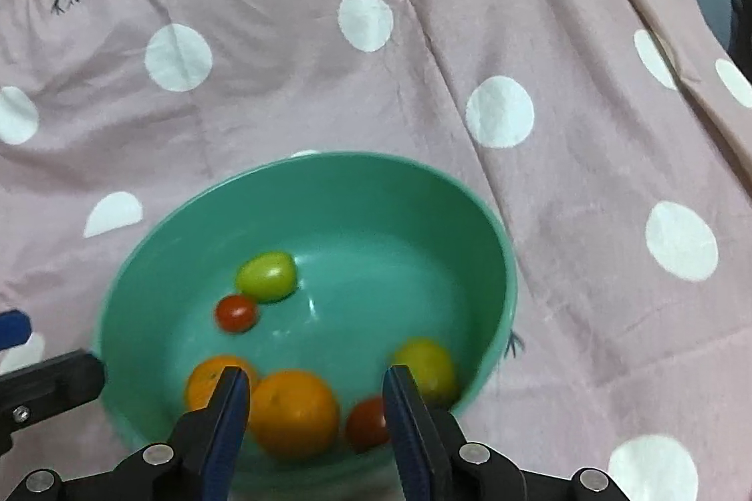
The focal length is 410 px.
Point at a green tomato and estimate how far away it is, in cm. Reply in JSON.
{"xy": [265, 275], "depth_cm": 26.8}
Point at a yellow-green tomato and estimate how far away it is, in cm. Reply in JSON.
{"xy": [426, 364], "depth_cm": 18.8}
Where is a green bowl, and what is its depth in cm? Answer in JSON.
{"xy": [322, 161], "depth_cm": 25.6}
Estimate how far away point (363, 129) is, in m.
0.39
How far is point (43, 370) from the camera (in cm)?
10.8
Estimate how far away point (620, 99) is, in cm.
26.2
